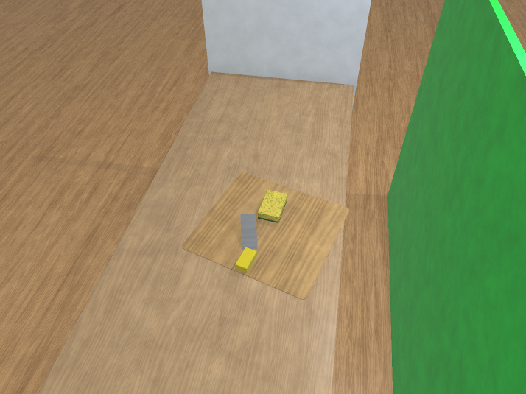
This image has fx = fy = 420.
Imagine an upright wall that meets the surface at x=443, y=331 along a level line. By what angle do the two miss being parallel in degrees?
0 degrees
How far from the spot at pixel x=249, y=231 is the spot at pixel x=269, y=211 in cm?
9 cm
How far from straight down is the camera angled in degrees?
45 degrees
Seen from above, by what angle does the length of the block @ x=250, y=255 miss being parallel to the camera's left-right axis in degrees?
66 degrees
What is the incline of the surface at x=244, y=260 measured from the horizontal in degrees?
0 degrees
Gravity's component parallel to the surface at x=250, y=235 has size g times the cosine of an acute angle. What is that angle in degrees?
72 degrees
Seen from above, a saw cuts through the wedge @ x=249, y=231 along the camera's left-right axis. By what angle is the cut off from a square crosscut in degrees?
3 degrees
